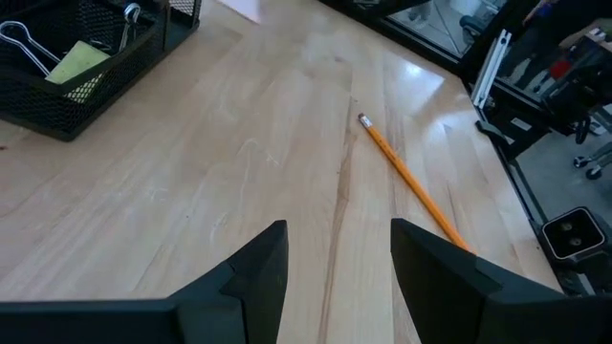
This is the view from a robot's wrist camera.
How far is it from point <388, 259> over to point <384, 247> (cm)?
0.9 cm
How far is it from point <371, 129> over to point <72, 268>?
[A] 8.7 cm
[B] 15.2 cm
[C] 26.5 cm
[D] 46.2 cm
[C]
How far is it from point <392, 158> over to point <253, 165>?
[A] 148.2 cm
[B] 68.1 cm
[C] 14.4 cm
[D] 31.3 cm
[C]
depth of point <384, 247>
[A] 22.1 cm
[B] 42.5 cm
[A]
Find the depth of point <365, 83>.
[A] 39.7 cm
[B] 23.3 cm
[A]
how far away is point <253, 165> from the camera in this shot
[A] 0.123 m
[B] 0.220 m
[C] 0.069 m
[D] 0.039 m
[B]
